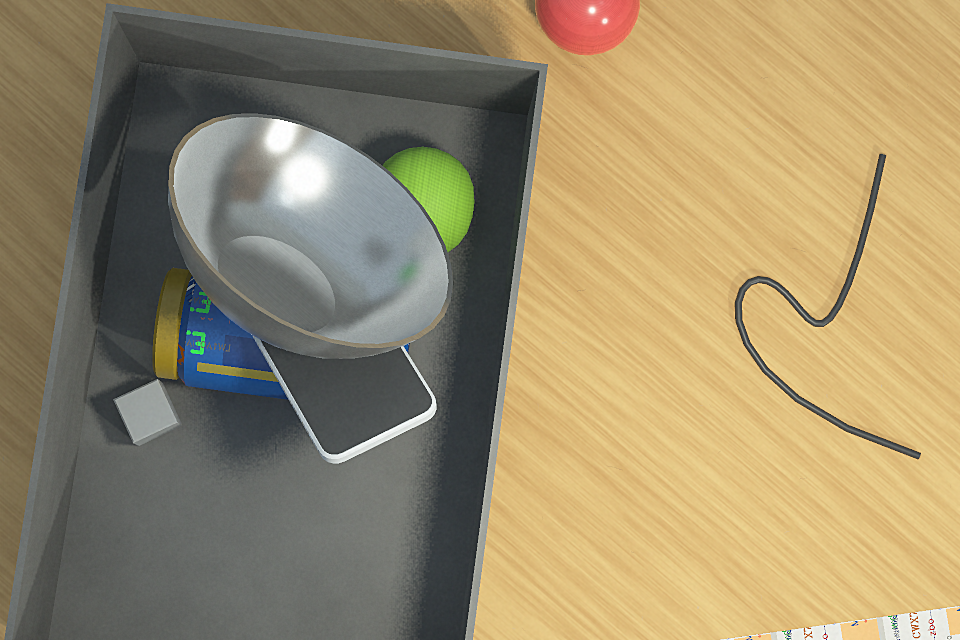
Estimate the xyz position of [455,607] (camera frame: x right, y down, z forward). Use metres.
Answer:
(-0.015, 0.179, 1.231)

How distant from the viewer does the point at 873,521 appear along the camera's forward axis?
1.250m

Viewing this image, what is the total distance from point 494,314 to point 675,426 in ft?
0.443

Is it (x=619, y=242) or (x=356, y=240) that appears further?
(x=619, y=242)

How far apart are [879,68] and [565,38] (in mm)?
214

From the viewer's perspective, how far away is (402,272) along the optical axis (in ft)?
3.819

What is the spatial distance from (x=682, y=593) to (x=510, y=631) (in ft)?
0.363

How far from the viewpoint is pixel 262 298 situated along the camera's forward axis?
1124 mm

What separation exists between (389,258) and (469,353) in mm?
109

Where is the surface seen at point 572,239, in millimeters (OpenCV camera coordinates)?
(59, -52, 1265)

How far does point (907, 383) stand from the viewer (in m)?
1.262

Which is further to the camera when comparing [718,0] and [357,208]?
[718,0]

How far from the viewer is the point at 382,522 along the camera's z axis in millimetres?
1235

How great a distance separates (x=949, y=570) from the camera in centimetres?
124.8

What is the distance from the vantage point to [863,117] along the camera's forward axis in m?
1.282

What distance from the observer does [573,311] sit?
1259mm

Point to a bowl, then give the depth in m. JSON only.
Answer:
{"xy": [305, 238], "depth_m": 1.176}
